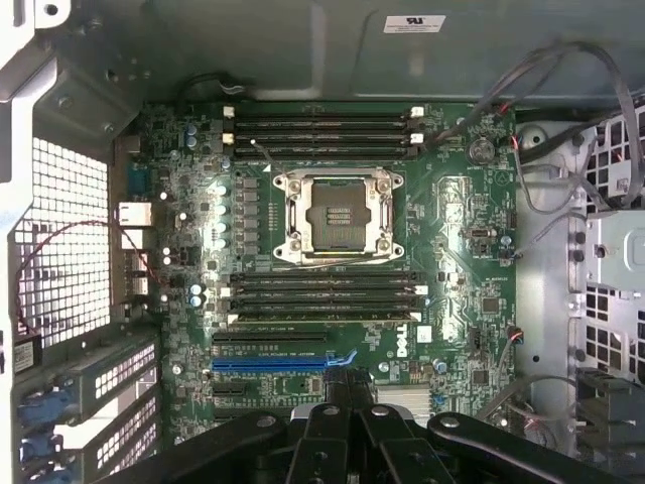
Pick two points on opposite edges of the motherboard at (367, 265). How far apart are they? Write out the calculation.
Real size ≈ 28.3 cm
Opposite edges: (159, 274), (512, 260)
Size in pixels = sqrt((512 - 159)^2 + (274 - 260)^2) = 353 px
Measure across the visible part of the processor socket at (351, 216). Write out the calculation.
Real size ≈ 8.4 cm
Opposite edges: (285, 216), (392, 216)
Size in pixels = 392 - 285 = 107 px
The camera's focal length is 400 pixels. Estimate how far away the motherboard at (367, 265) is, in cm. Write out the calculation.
Distance from the camera = focal length * real size / size in pixels = 400 * 28.3 / 353 = 32.1 cm
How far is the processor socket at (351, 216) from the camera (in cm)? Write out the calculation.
Distance from the camera = focal length * real size / size in pixels = 400 * 8.4 / 107 = 31.4 cm
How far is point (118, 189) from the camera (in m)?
0.289
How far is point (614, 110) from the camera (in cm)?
32.8
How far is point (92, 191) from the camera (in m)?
0.258
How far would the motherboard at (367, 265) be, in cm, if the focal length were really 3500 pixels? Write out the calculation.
Distance from the camera = focal length * real size / size in pixels = 3500 * 28.3 / 353 = 280.6 cm
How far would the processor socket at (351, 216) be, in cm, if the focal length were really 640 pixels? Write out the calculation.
Distance from the camera = focal length * real size / size in pixels = 640 * 8.4 / 107 = 50.2 cm
